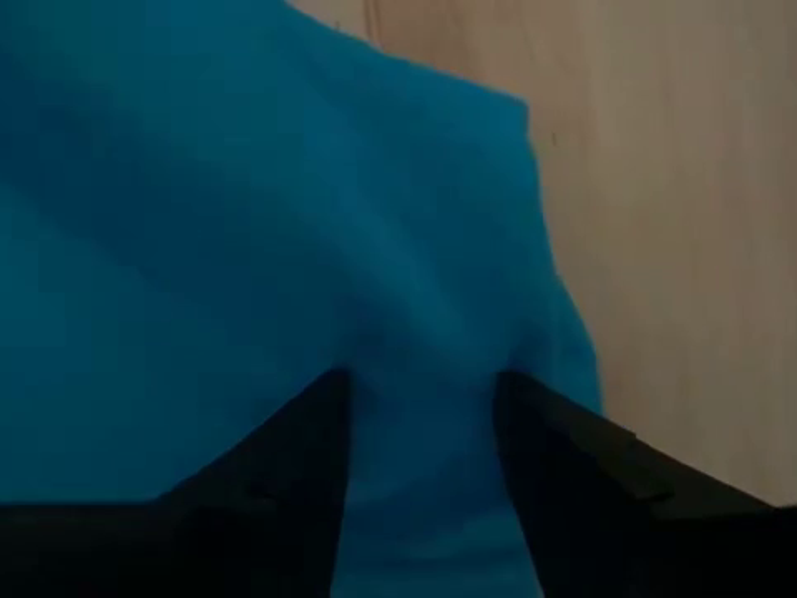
### Give the depth of the blue cloth at (193, 206) relative to the camera. No need to be exact.
11cm

### Gripper pointing at the blue cloth at (193, 206) with under 3cm of offset from its axis? Return a boolean.
False

